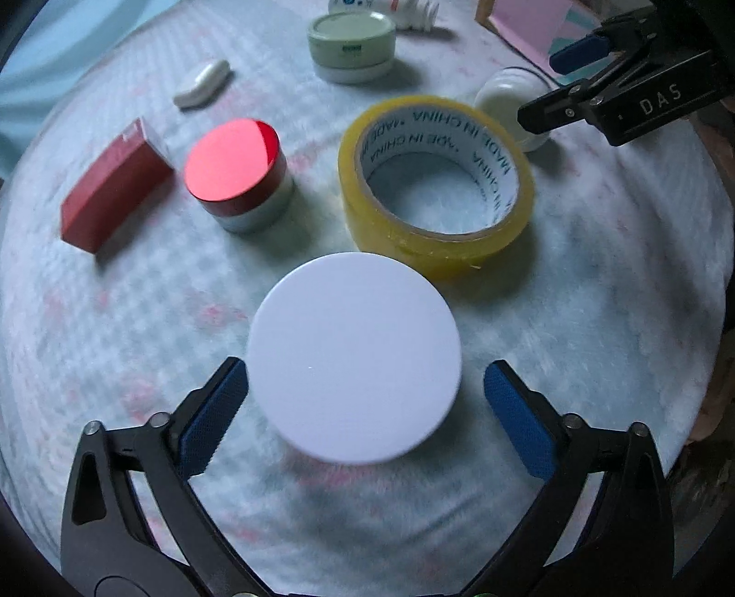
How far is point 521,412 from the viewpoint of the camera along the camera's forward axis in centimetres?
7.7

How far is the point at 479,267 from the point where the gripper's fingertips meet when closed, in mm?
71

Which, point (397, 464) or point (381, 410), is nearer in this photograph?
point (381, 410)

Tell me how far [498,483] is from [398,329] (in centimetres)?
11.3

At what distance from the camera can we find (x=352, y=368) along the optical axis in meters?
0.081

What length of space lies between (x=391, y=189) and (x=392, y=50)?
0.127 m

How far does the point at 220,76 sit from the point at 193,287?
18.7cm

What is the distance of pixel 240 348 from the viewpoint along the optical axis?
0.422 feet

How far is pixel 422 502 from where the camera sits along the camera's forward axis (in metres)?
0.109

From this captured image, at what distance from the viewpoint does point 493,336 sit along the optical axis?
0.426 feet

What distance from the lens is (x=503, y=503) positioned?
107mm

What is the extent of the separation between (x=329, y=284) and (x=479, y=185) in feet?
0.384

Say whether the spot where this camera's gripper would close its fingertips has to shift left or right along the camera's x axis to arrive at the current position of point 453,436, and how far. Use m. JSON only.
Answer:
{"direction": "right", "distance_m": 0.041}

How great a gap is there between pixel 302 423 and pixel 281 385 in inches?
0.51

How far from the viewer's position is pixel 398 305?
0.283 feet

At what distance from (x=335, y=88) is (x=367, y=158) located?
91 millimetres

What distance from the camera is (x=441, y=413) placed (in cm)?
7.8

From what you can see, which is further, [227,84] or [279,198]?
[227,84]

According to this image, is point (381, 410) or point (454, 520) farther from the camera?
point (454, 520)

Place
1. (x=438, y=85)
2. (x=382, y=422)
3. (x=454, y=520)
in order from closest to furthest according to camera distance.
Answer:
(x=382, y=422)
(x=454, y=520)
(x=438, y=85)

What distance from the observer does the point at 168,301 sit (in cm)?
13.3

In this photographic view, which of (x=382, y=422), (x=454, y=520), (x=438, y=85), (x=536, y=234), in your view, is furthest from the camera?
(x=438, y=85)

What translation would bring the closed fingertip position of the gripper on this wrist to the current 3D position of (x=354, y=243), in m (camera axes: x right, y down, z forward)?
(-0.007, -0.055, 0.013)

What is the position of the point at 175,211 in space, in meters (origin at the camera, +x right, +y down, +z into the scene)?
(-0.124, -0.046, 0.147)

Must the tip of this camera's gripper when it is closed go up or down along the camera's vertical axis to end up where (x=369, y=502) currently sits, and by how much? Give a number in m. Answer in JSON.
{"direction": "down", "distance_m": 0.074}

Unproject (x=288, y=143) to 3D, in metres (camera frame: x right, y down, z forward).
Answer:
(-0.051, -0.088, 0.159)

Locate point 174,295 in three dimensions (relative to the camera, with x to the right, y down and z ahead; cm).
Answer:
(-11.1, 0.7, 13.4)
